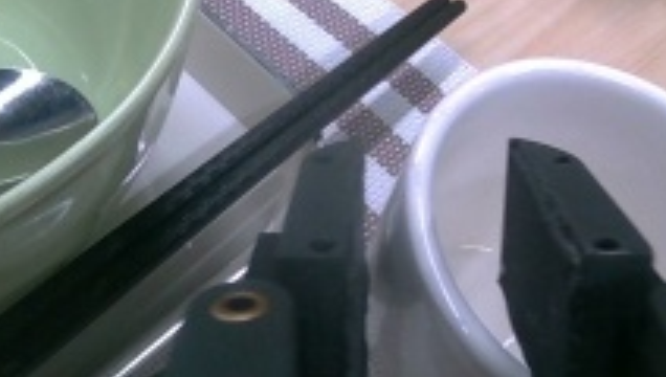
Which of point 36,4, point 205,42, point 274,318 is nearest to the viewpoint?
point 274,318

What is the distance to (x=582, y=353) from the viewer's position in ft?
0.240

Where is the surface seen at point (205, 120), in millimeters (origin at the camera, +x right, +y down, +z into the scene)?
(-33, -18, 178)

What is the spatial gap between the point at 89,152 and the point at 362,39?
0.126 m

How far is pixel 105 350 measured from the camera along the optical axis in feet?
0.474

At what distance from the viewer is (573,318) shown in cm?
7.2

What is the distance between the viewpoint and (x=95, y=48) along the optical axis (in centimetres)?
16.0

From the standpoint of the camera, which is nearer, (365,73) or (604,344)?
(604,344)

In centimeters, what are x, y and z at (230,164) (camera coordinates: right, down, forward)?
(-2.1, -0.5, 14.5)

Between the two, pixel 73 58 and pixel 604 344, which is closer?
pixel 604 344

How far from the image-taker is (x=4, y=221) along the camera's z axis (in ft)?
0.286

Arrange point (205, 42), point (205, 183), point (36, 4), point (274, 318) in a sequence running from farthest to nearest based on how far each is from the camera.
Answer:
point (205, 42)
point (36, 4)
point (205, 183)
point (274, 318)

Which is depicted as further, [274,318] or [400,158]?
[400,158]

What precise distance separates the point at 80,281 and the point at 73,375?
0.025 meters

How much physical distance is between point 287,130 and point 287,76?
4.2 cm

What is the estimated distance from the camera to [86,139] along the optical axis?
0.299 ft

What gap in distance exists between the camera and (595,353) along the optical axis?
7.3 centimetres

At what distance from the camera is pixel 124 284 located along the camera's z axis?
12.9cm

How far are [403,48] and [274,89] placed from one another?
0.124 ft

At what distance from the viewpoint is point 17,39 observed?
0.168 m

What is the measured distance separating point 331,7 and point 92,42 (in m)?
0.077

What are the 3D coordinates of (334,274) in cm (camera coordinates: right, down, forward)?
(0.0, 0.9, 7.3)

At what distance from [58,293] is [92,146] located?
0.149 feet
